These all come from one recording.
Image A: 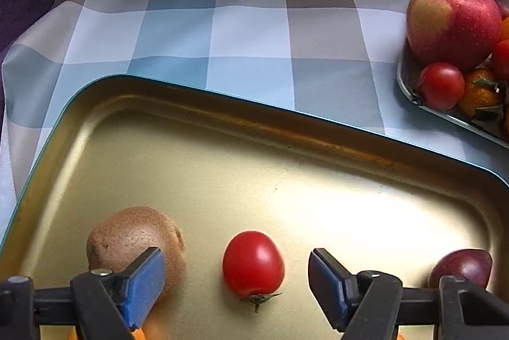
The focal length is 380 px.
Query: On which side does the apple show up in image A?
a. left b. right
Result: b
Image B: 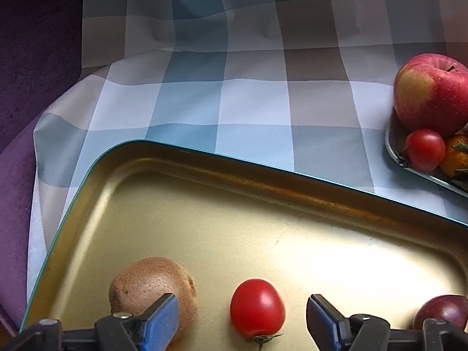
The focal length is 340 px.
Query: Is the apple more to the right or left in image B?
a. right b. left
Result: a
